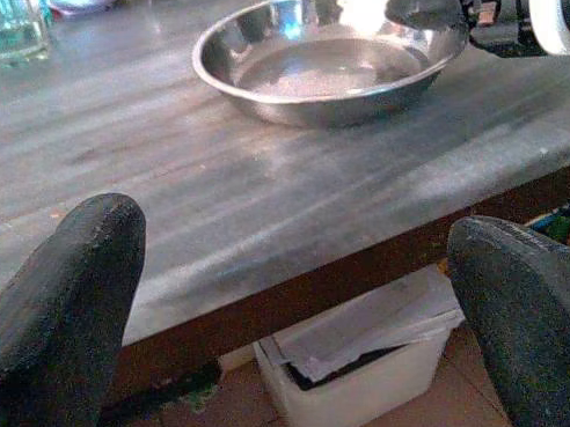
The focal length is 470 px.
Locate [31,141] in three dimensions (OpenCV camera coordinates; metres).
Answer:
(-0.148, -0.042, 0.268)

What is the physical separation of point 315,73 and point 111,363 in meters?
0.26

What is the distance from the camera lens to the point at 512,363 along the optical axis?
0.08 meters

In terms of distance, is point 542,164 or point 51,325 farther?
point 542,164

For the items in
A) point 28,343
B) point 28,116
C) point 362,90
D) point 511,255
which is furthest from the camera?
point 28,116

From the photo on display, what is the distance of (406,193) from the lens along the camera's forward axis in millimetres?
205

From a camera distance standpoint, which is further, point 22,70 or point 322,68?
point 22,70

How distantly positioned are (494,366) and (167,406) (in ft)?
2.98

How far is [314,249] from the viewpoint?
18.3 centimetres

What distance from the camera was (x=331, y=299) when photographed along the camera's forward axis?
19.6 cm

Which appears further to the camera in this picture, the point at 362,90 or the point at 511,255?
the point at 362,90

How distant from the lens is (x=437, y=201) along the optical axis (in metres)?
0.20

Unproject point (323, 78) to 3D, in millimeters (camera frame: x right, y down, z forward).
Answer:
(25, -87, 300)

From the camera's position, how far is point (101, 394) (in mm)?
79

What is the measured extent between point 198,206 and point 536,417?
0.15 meters

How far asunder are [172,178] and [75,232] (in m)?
0.15

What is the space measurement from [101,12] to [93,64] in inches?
6.80

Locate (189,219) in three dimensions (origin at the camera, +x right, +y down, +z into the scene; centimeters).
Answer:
(-4.0, 0.2, 19.6)

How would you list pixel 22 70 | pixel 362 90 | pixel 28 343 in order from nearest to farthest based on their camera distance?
pixel 28 343
pixel 362 90
pixel 22 70

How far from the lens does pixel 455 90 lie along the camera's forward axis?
27.7cm

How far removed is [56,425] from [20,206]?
178 millimetres

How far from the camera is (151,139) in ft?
0.85

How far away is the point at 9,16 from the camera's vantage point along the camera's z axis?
0.37 metres
